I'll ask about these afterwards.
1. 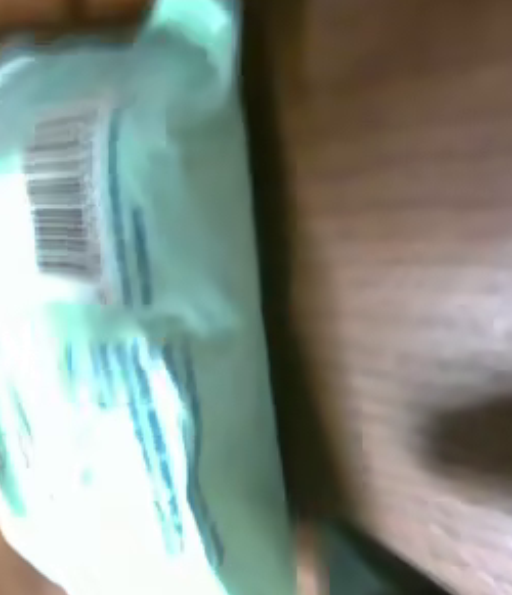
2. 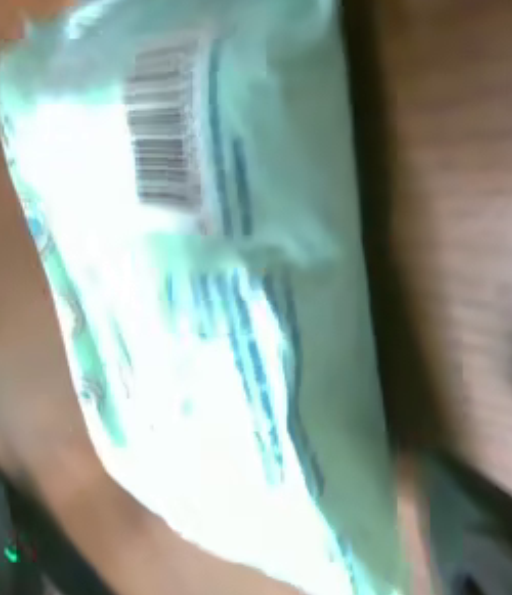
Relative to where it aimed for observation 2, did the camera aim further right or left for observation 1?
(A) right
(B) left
(A) right
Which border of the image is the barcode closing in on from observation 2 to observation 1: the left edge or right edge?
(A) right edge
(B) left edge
(B) left edge
